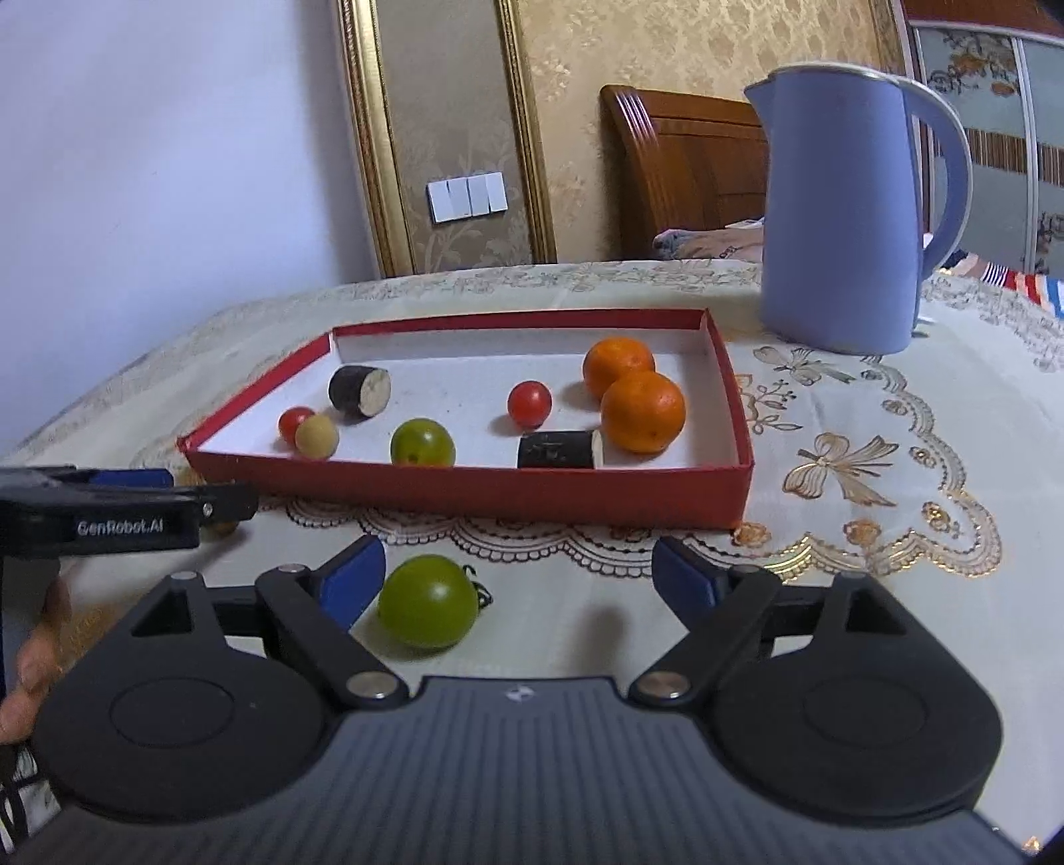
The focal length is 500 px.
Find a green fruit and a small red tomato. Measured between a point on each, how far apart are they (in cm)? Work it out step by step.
Green fruit: at (419, 442), depth ≈ 23.5 cm
Small red tomato: at (530, 400), depth ≈ 27.5 cm
Offset in the image plane ≈ 5.8 cm
Depth offset = 27.5 - 23.5 = 4.0 cm
Straight-line distance = √(offset in the image plane² + depth offset²) = √(5.8² + 4.0²) = 7.0 cm
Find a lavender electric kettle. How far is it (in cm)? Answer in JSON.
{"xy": [848, 262], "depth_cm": 30.0}
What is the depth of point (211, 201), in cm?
82.2
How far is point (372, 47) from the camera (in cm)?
76.3
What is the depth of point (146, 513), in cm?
14.5
